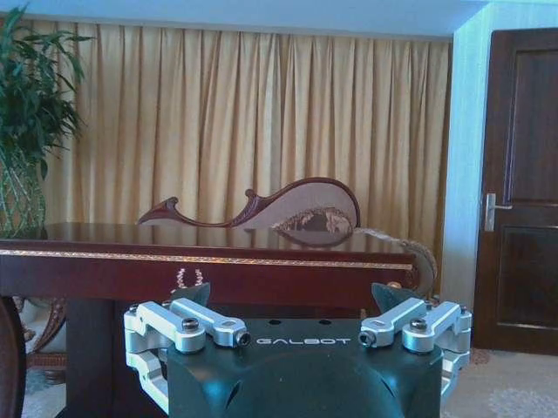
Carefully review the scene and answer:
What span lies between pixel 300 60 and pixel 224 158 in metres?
1.102

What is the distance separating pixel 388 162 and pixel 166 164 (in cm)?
200.2

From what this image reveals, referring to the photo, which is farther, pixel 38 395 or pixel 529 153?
pixel 529 153

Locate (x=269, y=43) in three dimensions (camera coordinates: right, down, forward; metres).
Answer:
(-0.046, -1.461, 2.968)

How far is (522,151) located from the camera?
2109mm

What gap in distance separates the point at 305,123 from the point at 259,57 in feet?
2.312

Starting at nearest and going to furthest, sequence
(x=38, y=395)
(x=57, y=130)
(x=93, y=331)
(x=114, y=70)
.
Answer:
(x=93, y=331) → (x=38, y=395) → (x=57, y=130) → (x=114, y=70)

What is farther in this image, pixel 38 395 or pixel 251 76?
pixel 251 76

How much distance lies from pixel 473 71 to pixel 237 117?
1843 millimetres

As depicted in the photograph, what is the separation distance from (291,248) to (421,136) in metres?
2.664

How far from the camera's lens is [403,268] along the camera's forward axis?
906 millimetres

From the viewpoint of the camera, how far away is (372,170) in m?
3.106

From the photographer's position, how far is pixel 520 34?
2.084 metres

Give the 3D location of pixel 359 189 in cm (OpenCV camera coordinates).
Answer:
(76.0, -19.4, 307.3)

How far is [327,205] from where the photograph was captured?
244.6cm

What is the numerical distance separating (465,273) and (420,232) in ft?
2.715

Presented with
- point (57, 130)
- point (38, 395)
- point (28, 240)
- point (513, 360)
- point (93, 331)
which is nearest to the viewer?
point (28, 240)

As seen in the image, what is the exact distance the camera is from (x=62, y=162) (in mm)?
2952

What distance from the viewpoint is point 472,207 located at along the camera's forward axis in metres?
2.300

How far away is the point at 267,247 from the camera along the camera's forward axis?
35.76 inches

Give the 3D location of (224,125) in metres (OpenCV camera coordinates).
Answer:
(-0.445, -0.750, 3.004)

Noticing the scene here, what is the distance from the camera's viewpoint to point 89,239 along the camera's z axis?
3.041 ft

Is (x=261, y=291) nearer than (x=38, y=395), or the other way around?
(x=261, y=291)
